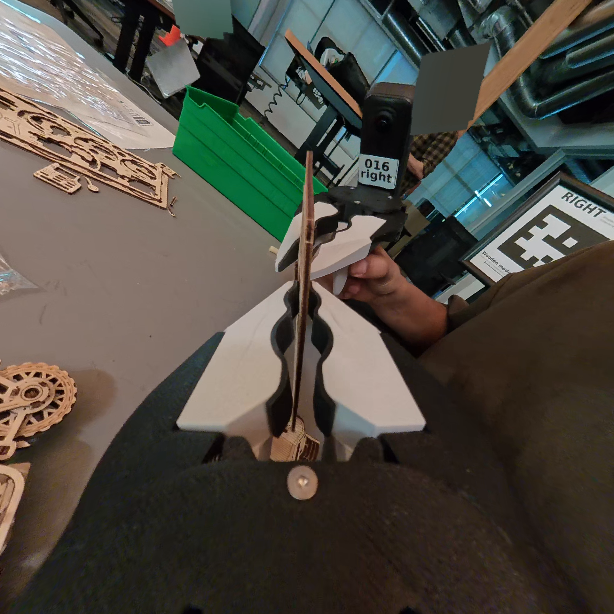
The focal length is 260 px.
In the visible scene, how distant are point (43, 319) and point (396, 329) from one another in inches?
14.64

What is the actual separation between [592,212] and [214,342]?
921 mm

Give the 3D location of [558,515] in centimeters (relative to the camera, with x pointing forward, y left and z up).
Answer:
(15.2, -14.9, -12.3)

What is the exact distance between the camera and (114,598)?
0.123 feet

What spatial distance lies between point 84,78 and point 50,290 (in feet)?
1.488

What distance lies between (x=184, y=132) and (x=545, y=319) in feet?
1.797

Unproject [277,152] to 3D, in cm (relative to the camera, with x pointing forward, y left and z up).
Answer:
(58.7, 6.8, 35.2)

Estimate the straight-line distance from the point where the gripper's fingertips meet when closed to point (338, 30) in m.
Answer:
7.095

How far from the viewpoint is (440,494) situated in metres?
0.049

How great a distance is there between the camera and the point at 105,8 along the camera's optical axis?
333.0 cm

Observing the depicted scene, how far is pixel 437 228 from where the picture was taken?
6.842 ft

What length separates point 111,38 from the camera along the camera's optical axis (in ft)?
9.068

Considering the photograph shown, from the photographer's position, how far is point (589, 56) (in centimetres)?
195.3

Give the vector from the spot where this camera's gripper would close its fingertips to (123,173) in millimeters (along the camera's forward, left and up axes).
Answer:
(161, 223, 148)

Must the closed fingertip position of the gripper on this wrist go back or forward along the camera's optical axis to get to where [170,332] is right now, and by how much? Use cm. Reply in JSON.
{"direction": "forward", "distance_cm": 7.1}

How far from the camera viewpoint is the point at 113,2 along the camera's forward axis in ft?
11.980

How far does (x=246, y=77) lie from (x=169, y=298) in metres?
3.325

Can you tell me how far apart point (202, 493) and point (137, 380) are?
6.62 inches

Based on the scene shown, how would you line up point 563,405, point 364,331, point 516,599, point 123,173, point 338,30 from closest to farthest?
point 516,599
point 364,331
point 563,405
point 123,173
point 338,30

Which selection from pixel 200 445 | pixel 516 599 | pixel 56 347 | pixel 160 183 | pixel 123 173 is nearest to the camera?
pixel 516 599

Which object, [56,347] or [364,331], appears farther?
[56,347]

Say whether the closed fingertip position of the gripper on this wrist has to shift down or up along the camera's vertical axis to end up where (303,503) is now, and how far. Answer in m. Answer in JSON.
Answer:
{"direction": "down", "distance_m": 0.051}

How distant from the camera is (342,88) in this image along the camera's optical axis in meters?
1.299

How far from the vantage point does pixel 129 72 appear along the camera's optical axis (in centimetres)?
240.2

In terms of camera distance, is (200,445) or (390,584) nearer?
(390,584)

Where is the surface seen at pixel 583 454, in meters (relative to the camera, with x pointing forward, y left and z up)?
(0.161, -0.173, -0.092)

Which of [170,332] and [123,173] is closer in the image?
[170,332]
